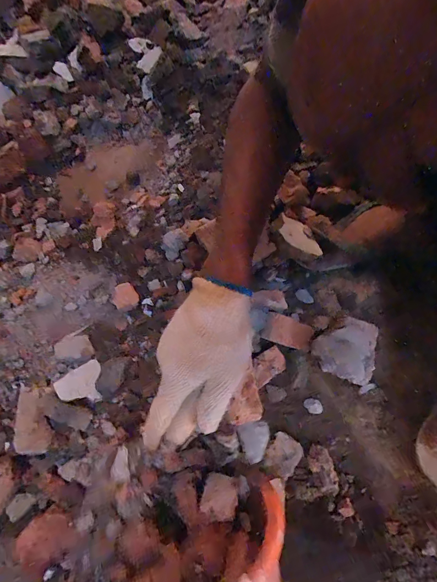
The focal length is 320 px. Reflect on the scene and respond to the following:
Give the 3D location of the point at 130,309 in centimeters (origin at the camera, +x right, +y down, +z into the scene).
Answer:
(-13.9, 3.0, 51.2)

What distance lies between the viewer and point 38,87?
1.892 feet

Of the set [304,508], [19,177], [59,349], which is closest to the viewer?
[304,508]

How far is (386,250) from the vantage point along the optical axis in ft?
1.76

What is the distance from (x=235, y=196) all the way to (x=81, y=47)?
427 millimetres

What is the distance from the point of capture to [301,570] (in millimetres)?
424

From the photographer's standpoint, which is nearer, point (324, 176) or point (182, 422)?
point (182, 422)

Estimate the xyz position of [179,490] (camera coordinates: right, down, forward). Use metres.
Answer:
(-0.044, 0.226, 0.365)

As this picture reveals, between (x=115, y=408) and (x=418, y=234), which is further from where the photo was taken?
(x=418, y=234)

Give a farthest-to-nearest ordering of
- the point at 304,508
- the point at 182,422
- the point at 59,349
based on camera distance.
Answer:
the point at 59,349, the point at 304,508, the point at 182,422

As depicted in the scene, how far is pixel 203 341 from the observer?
0.964ft

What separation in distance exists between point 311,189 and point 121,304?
373 mm

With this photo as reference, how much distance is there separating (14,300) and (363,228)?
580 mm

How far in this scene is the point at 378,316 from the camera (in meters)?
0.54

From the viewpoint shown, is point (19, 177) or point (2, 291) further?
point (19, 177)

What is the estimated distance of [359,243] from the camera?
1.775 ft

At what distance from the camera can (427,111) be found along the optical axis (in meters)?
0.49

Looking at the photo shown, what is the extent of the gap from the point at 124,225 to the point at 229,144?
0.23m

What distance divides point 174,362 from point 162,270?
22.9cm

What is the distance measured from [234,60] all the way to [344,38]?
0.830 feet

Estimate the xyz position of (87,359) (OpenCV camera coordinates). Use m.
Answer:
(-0.206, 0.108, 0.509)

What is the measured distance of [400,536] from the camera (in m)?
0.44

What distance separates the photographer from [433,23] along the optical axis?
44.7cm
